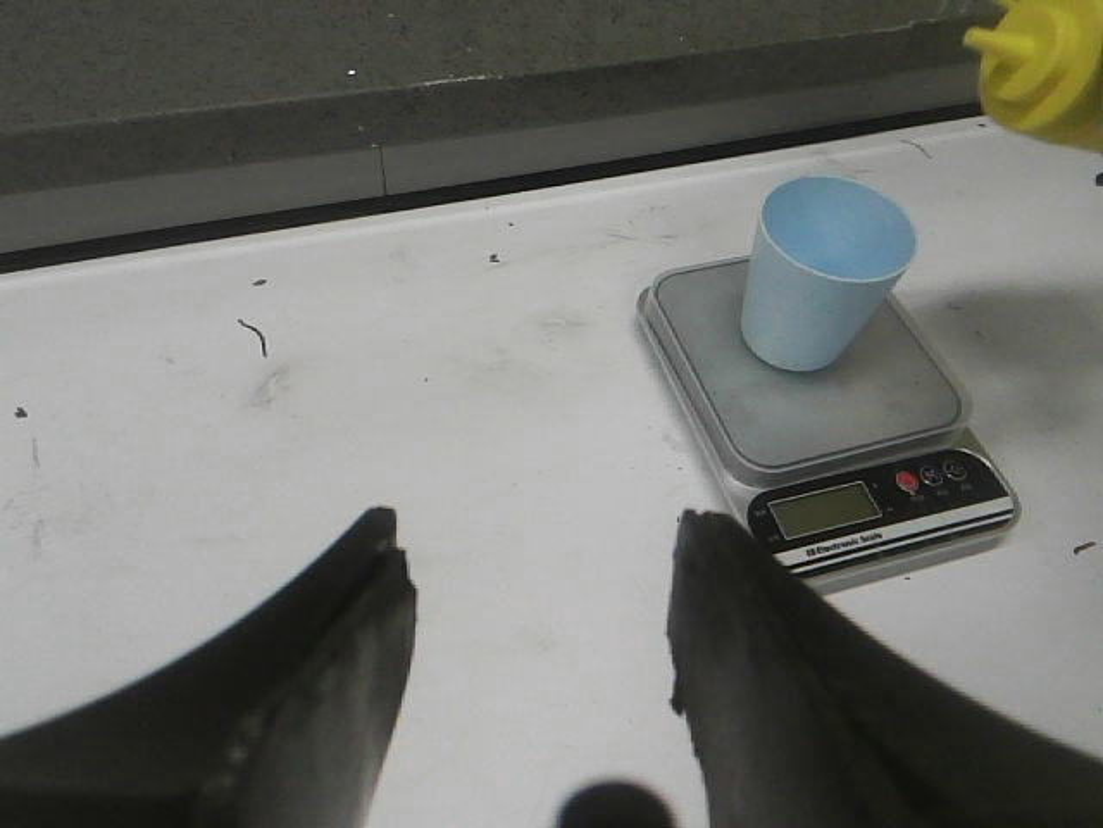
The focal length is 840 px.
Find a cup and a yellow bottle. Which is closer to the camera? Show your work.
Cup: at (833, 240), depth ≈ 44.6 cm
Yellow bottle: at (1043, 52), depth ≈ 33.7 cm
Comparison: 33.7 < 44.6
Answer: yellow bottle
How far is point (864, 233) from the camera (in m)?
0.43
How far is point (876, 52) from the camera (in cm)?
59.2
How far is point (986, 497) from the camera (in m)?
0.43
